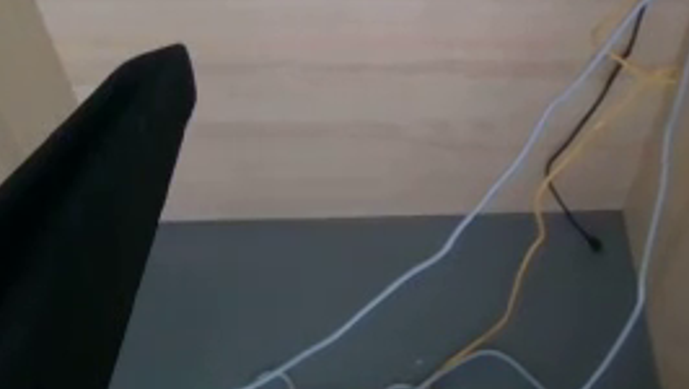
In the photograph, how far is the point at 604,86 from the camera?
115.9 centimetres

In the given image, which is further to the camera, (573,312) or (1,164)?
(573,312)

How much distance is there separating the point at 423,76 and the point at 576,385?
50.5 centimetres

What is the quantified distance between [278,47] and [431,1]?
0.212 metres

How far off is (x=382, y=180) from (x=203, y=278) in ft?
1.031

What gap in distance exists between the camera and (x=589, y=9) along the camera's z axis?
1049mm

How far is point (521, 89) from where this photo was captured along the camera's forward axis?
3.851 ft

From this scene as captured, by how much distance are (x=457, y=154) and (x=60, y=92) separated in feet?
1.821

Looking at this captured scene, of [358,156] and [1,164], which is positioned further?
[358,156]

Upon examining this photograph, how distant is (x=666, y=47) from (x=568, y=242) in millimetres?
396

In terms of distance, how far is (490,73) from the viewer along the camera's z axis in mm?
1147

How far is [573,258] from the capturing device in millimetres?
1350

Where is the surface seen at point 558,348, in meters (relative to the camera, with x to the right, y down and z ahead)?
(0.324, 0.233, 1.278)

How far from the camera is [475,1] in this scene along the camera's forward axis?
1.045 metres

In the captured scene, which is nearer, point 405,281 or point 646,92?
point 646,92

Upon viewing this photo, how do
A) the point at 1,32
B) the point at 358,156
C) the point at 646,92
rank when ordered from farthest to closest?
the point at 358,156, the point at 646,92, the point at 1,32

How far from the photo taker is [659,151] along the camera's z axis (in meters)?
1.196

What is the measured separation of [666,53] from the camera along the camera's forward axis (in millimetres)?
1093

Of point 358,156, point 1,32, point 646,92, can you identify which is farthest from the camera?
point 358,156

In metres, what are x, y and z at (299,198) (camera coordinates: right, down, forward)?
(-0.065, 0.007, 1.387)

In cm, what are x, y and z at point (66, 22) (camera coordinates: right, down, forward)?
(-33.7, -21.3, 109.3)

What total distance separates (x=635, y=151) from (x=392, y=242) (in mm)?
411

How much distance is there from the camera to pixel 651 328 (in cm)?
126.5
